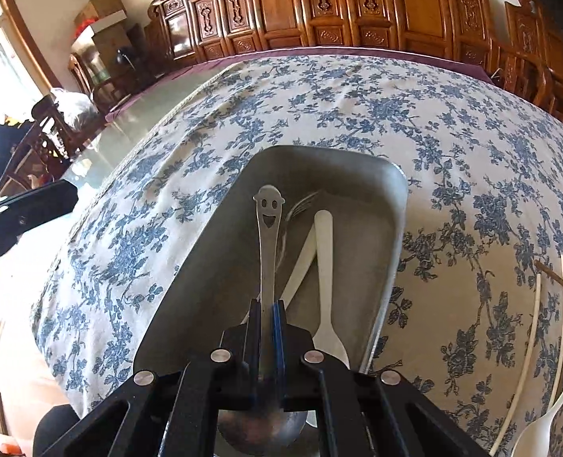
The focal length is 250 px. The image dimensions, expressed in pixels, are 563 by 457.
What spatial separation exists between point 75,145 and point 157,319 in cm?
164.1

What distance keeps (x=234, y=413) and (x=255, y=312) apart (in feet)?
0.156

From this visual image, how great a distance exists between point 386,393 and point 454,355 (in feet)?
0.388

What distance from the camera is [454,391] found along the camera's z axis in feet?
0.356

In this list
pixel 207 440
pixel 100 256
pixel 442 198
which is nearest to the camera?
pixel 207 440

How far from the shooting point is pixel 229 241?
0.600 ft

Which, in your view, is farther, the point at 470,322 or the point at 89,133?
the point at 89,133

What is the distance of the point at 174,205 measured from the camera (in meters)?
0.266

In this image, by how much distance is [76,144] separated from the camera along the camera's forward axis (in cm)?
108.8

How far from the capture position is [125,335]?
182mm

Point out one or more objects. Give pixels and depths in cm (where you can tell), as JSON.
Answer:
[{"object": "brown chopstick", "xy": [559, 283]}, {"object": "metal fork", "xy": [300, 208], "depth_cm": 21.8}, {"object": "blue-flowered tablecloth", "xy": [348, 99], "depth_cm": 33.4}, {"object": "white fork", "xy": [324, 265], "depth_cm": 17.6}, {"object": "metal spoon", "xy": [268, 238], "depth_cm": 13.1}, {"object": "grey metal tray", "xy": [203, 298], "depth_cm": 16.5}]

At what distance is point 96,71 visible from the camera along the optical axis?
1.132 m

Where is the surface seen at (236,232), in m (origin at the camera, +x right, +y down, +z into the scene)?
(-0.035, 0.003, 0.188)

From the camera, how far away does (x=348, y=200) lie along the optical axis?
0.210 metres

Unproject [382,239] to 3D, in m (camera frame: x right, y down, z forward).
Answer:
(0.082, 0.008, 0.188)

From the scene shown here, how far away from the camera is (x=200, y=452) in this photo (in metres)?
0.036

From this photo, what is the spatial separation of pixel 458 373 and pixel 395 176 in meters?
0.149

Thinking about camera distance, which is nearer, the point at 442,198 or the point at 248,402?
the point at 248,402
